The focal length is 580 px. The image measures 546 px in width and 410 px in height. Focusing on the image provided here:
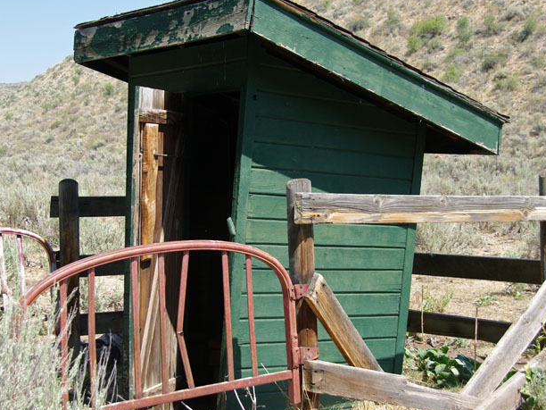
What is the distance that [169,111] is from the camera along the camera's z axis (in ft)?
13.7

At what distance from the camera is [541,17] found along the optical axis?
27475mm

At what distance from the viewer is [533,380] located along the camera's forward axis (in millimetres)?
4047

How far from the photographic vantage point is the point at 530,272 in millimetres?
5133

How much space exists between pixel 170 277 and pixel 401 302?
6.37ft

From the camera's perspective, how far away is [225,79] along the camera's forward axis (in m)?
4.26

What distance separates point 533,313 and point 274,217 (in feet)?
6.44

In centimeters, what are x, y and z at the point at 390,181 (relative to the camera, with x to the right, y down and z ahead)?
(96, -19, 485)

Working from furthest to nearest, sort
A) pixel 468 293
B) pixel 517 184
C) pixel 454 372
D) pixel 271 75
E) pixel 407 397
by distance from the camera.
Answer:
pixel 517 184
pixel 468 293
pixel 454 372
pixel 271 75
pixel 407 397

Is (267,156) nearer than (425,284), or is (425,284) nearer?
(267,156)

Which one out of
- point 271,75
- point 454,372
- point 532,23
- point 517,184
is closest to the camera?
point 271,75

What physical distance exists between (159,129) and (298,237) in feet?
4.52

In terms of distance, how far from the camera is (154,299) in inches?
164

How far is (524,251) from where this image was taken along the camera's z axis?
984 cm

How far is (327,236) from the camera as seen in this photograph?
14.8 ft

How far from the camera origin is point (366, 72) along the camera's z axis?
164 inches

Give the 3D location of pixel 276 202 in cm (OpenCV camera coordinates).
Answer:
(2, -2, 426)

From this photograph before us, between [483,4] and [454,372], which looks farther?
[483,4]

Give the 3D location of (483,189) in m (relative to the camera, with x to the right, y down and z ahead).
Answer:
(5.29, -0.38, 14.96)

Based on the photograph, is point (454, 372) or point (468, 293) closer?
point (454, 372)

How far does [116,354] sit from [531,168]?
50.4 ft

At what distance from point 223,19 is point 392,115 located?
176 cm

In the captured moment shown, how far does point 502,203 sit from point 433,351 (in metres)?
1.89
